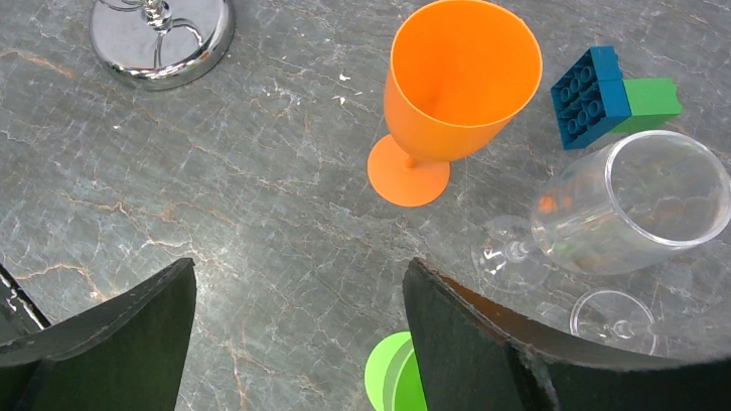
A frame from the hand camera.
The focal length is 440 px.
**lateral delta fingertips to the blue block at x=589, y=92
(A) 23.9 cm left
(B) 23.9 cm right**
B

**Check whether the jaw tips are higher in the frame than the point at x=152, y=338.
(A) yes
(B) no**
A

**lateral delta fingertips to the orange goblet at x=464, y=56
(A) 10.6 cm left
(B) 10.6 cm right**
B

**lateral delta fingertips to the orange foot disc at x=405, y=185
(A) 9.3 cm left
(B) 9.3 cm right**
B

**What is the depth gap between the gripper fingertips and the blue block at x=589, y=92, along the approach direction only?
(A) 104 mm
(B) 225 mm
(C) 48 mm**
B

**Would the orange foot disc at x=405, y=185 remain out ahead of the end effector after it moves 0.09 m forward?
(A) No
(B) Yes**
B

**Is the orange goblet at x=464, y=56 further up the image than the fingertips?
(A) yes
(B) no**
A

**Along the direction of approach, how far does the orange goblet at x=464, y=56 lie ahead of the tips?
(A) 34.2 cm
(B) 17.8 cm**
B

